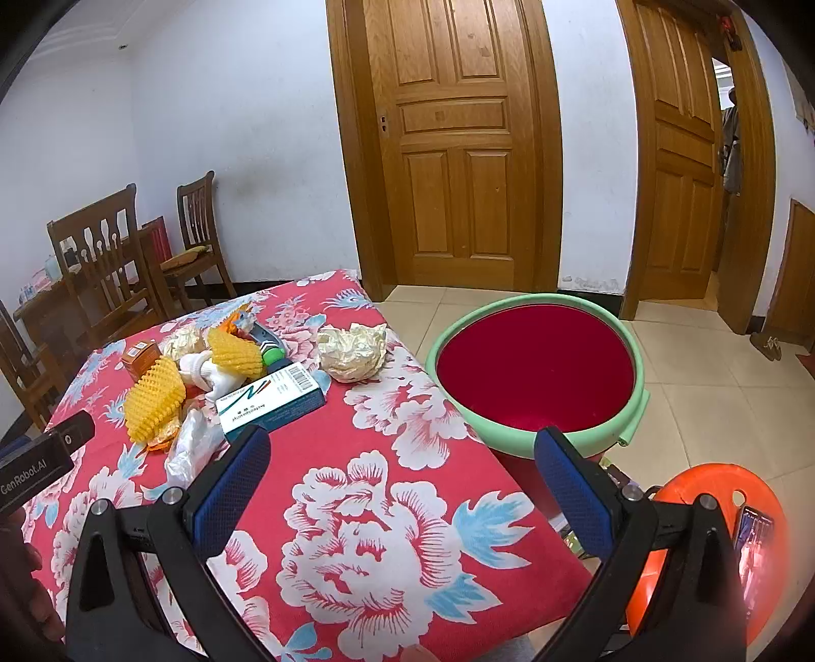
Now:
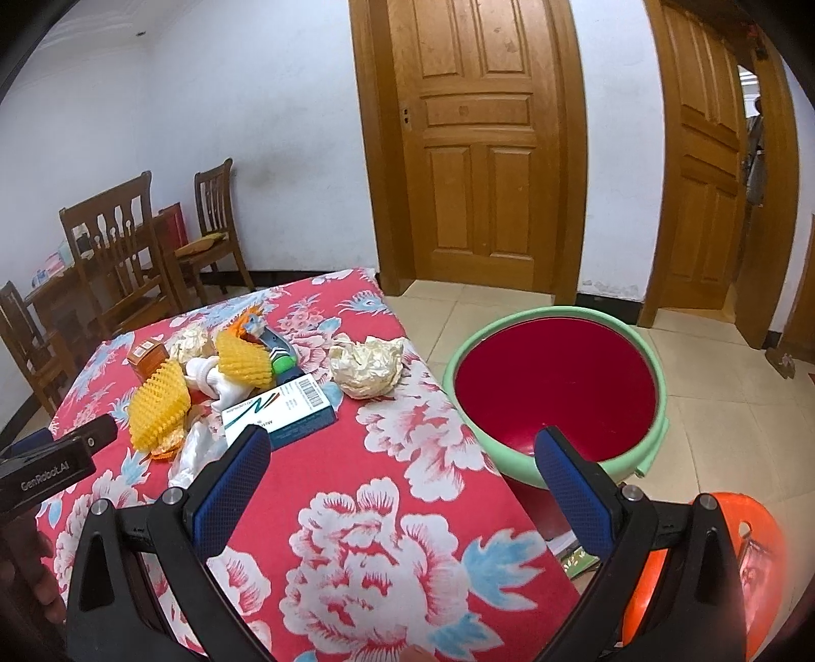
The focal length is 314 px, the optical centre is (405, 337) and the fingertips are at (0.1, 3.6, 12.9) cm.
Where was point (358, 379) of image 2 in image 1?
[344, 361]
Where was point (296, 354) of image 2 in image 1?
[284, 347]
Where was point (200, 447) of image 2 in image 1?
[196, 433]
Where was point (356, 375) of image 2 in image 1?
[342, 357]
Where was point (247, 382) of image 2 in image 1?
[240, 372]
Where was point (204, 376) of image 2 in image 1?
[198, 368]
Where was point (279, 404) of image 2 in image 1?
[270, 390]
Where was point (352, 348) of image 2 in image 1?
[337, 334]
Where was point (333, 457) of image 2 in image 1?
[324, 435]
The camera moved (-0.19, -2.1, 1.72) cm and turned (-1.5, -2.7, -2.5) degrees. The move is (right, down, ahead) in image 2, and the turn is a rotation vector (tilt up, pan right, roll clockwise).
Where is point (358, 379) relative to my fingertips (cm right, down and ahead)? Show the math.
In image 1: (344, 361)
Lens distortion: small
With the camera's turn undone = (344, 361) rotated by (1.5, 2.7, 2.5) degrees = (359, 350)
Disparity in y = 350 - 379 = -29 px
Pixels from centre = 350 - 337 = 13 px
Depth = (focal length · move down - pixels from centre · move ahead) / disparity = (314 · (-2.1) - 13 · 1.72) / (-29) = (-659.4 - 22.36) / (-29) = -681.76 / (-29) = 23.5 cm
Right of the camera = (x - centre x) · depth / focal length = (358 - 405) · 23.5 / 314 = -3.5 cm
Down from the camera = (y - centre y) · depth / focal length = (379 - 337) · 23.5 / 314 = 3.1 cm
Offset = (right, down, depth) - fingertips = (-3.5, 3.1, 23.5) - (0.1, 3.6, 12.9) = (-3.6, -0.5, 10.6) cm
Would the fingertips close on that exact spot? no
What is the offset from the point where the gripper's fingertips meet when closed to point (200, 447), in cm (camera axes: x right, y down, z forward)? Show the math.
In image 1: (196, 433)
Lens distortion: too large to triangulate
Estimated depth ≈ 18.7 cm
Right of the camera ≈ -15.2 cm
Down from the camera ≈ 8.2 cm
Offset = (right, down, depth) - fingertips = (-15.2, 8.2, 18.7) - (0.1, 3.6, 12.9) = (-15.3, 4.6, 5.8) cm
Would the fingertips close on that exact spot? no
